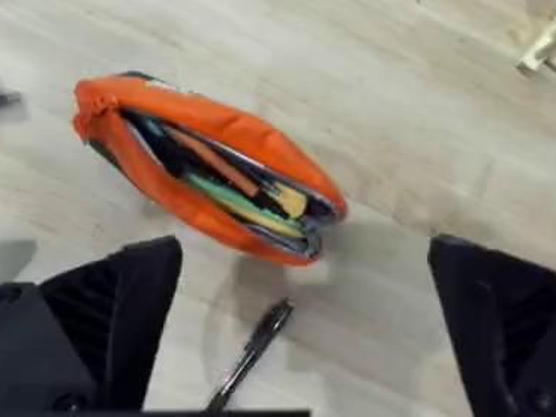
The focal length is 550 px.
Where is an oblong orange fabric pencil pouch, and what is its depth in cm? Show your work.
Pixel: (203, 156)
Opposite edges: (77, 87), (322, 227)
Apparent size = √((322 - 77)² + (227 - 87)²) = 282 px
Physical size ≈ 21.4 cm
Distance = focal length × physical size / apparent size = 550 × 21.4 / 282 = 41.7 cm
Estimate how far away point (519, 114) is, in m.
0.500
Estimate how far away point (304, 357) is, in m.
0.477
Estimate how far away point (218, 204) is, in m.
0.436
